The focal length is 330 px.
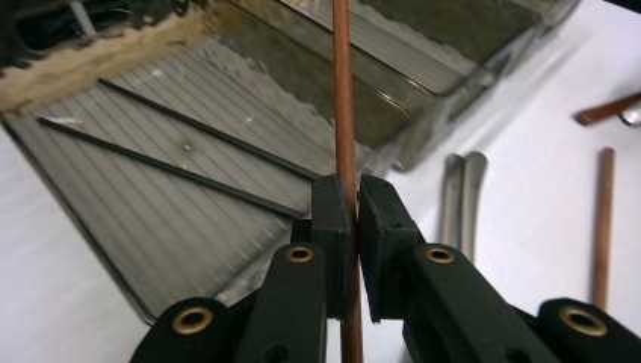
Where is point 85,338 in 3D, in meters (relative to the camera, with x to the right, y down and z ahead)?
(-0.124, 0.082, 0.171)

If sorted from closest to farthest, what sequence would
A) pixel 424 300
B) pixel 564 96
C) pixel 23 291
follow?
pixel 424 300, pixel 23 291, pixel 564 96

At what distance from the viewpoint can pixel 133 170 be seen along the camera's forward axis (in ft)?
0.763

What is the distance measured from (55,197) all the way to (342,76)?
211 mm

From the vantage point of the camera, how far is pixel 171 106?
0.272 m

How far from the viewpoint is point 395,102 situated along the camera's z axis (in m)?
0.212

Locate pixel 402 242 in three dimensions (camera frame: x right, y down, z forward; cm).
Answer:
(1.9, 1.4, 7.7)

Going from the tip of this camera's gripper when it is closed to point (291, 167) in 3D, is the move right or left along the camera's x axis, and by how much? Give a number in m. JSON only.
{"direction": "left", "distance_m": 0.031}

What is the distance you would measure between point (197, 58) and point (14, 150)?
0.523 feet

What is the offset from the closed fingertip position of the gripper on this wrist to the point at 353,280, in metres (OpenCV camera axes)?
(-0.001, 0.020, -0.022)

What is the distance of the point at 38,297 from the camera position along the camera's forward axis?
18.0 cm

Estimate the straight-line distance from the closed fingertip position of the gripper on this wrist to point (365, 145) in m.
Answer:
0.151

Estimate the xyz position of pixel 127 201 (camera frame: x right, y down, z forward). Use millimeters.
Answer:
(-129, 14, 218)

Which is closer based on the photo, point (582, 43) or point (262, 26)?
point (262, 26)

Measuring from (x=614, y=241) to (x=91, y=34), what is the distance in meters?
0.434

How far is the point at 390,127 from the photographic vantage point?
0.229m

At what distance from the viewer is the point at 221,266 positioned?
0.199 m

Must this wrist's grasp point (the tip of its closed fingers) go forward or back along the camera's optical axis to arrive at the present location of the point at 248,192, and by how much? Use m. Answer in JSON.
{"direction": "forward", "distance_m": 0.117}

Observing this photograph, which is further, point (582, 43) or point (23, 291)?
point (582, 43)

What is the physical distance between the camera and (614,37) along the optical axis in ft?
1.304

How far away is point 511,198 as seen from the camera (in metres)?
0.246

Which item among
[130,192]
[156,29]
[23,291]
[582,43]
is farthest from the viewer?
[582,43]

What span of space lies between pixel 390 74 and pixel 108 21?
242 mm

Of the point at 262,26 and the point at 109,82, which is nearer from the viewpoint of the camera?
the point at 262,26

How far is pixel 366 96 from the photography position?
228 millimetres

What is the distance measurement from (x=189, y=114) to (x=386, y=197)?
0.225m

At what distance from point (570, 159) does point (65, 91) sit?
0.428m
